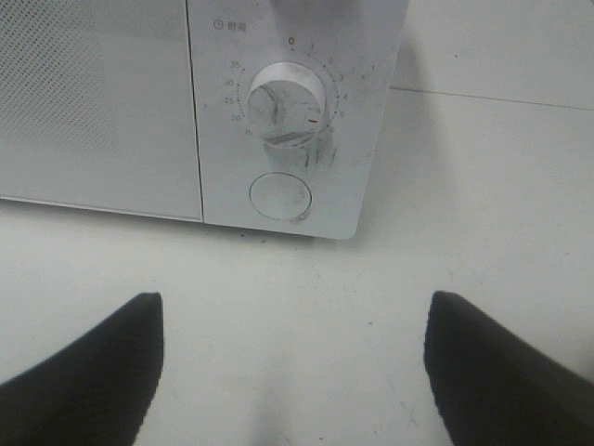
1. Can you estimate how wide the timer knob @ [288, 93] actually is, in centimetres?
3.5 centimetres
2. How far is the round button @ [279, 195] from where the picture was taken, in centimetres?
26.6 centimetres
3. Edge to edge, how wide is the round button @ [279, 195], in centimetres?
3.6 centimetres
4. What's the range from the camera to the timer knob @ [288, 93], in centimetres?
20.5 centimetres
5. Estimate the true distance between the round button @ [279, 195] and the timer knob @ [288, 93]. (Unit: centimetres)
7.5 centimetres
